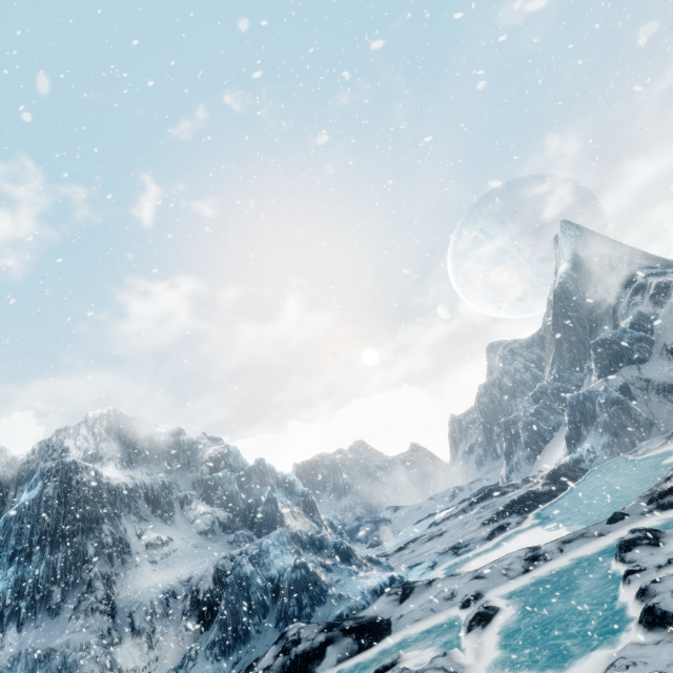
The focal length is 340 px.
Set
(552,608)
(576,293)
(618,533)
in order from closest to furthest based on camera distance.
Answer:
(552,608)
(618,533)
(576,293)

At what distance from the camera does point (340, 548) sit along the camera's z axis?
22.0m

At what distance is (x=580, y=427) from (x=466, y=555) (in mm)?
21848

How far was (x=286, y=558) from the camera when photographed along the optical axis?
2044cm

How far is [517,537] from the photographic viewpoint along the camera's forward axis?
58.2 ft

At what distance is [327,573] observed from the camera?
19.5 m

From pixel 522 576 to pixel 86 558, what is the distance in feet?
93.4

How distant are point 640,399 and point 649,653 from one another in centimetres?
3450

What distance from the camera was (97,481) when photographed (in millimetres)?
31578

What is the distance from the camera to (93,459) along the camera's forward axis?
3844 centimetres

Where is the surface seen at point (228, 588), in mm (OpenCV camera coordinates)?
(-5941, 13881, 18547)

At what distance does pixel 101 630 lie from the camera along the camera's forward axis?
57.9 feet

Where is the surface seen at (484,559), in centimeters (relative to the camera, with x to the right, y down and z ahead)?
(735, 1111, 1673)

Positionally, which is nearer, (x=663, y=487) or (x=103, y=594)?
(x=663, y=487)

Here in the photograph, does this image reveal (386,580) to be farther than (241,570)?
No

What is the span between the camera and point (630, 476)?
20.2m

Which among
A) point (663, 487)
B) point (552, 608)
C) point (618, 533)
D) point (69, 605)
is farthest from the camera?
point (69, 605)

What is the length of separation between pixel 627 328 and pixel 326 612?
1593 inches

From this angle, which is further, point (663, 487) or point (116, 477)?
point (116, 477)

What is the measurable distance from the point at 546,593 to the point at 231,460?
3816 cm

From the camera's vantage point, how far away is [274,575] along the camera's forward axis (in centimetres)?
1945

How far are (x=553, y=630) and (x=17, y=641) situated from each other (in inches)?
1131

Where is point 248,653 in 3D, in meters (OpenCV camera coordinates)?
(-4.18, 15.07, 16.00)
